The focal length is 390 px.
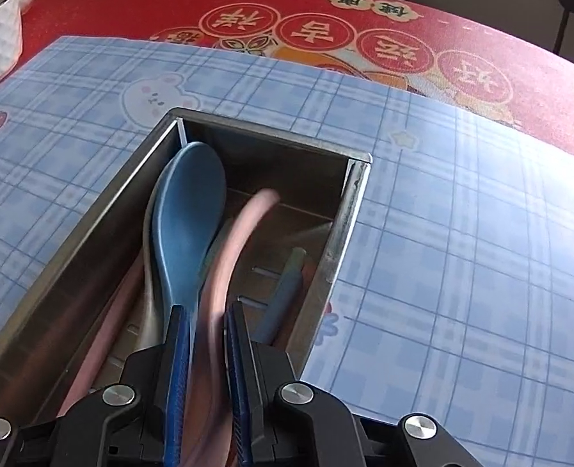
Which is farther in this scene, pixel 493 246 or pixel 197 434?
pixel 493 246

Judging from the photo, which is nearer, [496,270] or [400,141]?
[496,270]

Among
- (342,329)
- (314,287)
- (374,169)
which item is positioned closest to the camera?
(314,287)

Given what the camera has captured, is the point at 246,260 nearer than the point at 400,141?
Yes

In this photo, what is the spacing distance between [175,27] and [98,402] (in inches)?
13.31

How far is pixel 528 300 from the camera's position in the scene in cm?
17.0

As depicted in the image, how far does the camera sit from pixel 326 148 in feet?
0.534

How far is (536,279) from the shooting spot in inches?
6.97

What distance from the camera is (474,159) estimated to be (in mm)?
226

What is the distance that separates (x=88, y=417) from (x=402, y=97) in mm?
262

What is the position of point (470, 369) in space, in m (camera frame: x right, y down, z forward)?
(0.081, 0.057, 0.150)

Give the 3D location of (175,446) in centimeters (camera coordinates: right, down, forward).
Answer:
(-2.0, 4.2, 6.7)

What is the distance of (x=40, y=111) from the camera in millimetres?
240

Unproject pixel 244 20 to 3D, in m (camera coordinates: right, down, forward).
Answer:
(-0.031, -0.193, 0.323)

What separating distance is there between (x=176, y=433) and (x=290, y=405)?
2.4cm

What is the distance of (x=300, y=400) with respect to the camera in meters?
0.078

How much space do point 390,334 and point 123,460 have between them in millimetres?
122

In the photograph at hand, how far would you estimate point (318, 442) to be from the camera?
67mm

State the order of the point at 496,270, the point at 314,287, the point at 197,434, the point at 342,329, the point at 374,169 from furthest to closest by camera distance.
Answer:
the point at 374,169
the point at 496,270
the point at 342,329
the point at 314,287
the point at 197,434

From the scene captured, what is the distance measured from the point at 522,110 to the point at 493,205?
125 millimetres

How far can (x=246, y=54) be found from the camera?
28.3 cm

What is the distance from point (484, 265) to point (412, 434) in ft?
0.443

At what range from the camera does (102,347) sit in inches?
5.55
